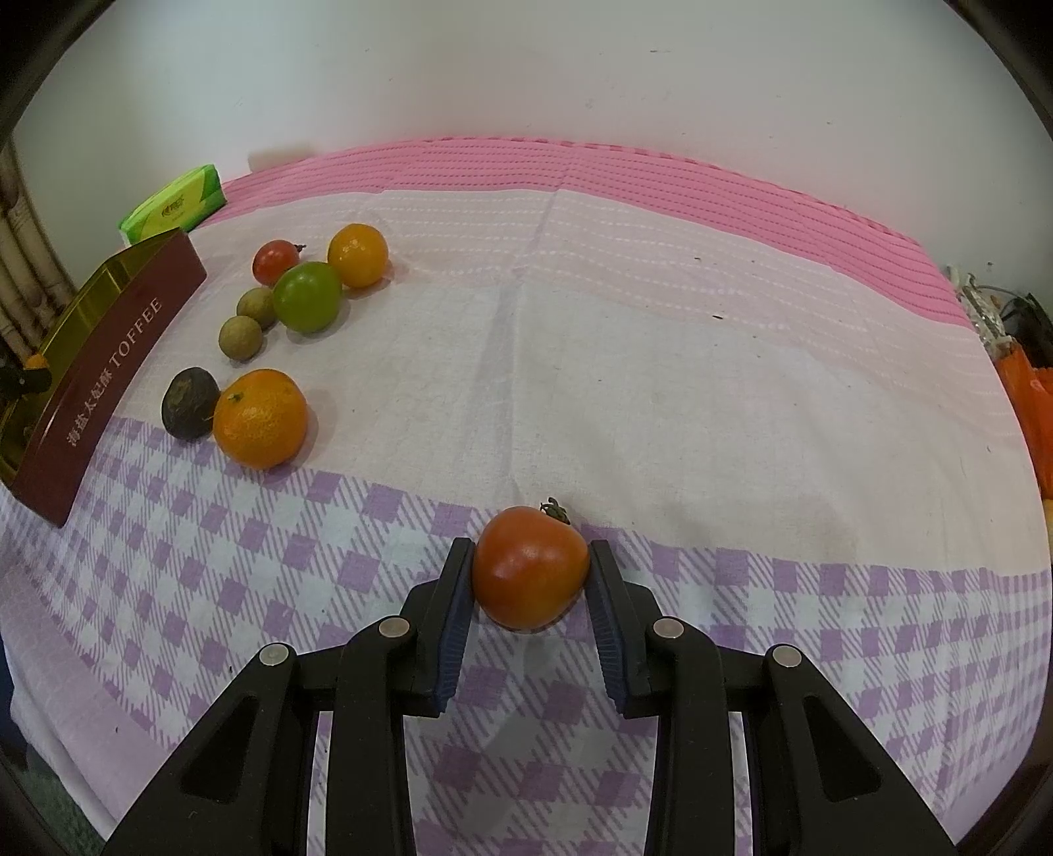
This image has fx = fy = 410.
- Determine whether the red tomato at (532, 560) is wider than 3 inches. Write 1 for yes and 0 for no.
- 0
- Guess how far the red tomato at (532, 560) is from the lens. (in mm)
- 100 millimeters
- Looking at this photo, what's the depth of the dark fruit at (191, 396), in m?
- 0.139 meters
